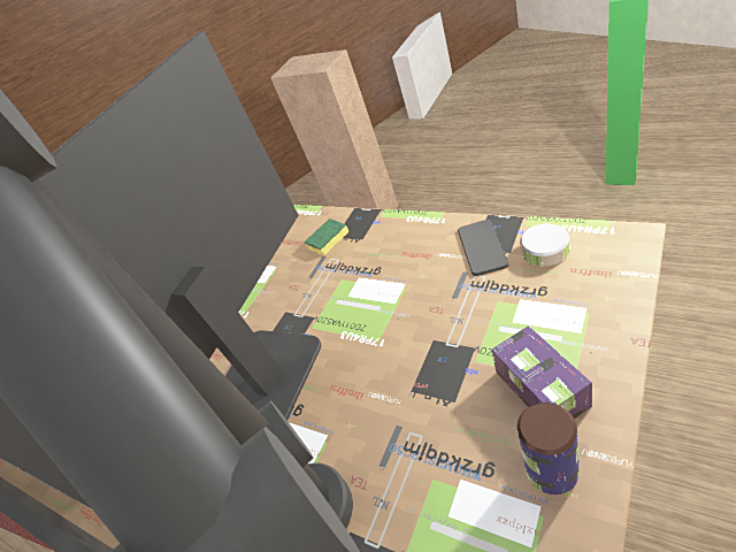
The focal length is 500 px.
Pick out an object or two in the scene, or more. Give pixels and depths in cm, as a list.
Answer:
- can [544,245]: 89.2 cm
- sponge [326,237]: 112.5 cm
- phone [482,247]: 97.4 cm

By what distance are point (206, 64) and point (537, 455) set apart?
27.91 inches

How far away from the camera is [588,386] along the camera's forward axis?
2.166 feet

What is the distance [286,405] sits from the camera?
85.3cm

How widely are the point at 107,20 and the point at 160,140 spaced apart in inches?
81.89

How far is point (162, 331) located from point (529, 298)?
0.653 meters

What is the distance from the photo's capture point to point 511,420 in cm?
72.4

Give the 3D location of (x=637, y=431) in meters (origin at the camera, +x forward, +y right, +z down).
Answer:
(0.660, 0.357, 0.206)

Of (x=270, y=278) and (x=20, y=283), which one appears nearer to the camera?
(x=20, y=283)

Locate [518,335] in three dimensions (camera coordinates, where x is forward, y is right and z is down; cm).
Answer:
(74.5, 22.4, 8.8)

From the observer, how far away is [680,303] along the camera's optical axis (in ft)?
5.876

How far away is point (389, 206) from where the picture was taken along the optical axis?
261.2 centimetres

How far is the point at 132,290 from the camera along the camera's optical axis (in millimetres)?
351

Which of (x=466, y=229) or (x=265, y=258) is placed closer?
(x=265, y=258)

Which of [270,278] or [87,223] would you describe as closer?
[87,223]

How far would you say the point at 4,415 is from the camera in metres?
0.521

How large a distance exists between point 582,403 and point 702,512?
1.009m

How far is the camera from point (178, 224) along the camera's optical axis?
72.0 centimetres
